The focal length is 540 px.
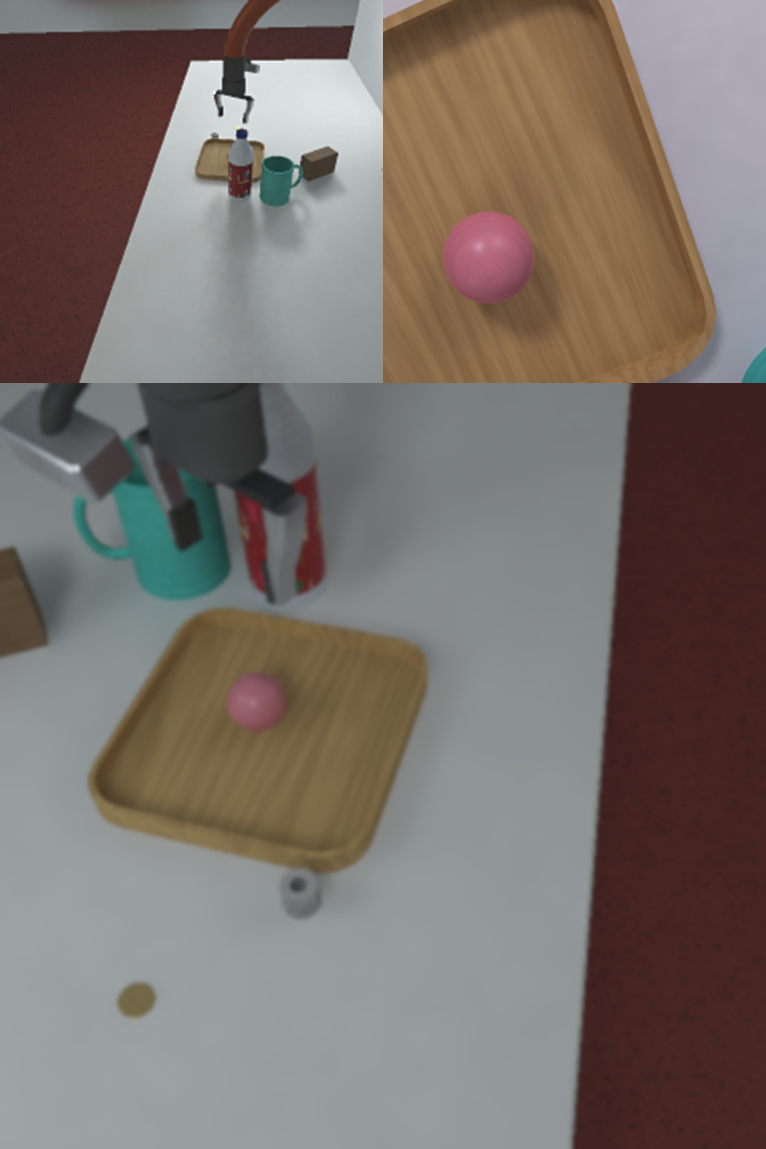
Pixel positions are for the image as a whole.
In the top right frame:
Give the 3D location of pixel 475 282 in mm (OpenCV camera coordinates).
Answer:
(-43, 39, 228)

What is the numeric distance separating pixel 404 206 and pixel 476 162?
0.041 metres

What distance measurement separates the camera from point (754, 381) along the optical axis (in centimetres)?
30.4

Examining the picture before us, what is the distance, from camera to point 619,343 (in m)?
0.293

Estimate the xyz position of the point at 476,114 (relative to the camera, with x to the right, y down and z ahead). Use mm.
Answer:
(-47, -37, 254)

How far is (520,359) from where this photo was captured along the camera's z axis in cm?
28.5

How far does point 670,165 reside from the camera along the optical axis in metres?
0.280

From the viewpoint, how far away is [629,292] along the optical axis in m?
0.288

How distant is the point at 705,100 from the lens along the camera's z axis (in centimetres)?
27.6

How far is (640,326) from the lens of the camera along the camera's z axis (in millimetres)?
293

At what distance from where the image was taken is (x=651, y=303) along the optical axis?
29.1 centimetres

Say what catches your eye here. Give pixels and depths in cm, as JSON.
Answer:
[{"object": "ball", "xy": [489, 257], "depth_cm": 22.7}, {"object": "tray", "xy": [434, 148], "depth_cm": 25.4}]
